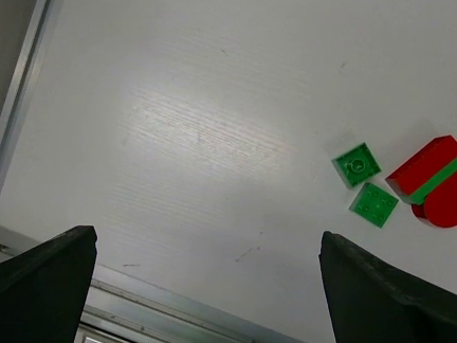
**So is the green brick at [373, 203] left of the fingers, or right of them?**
right

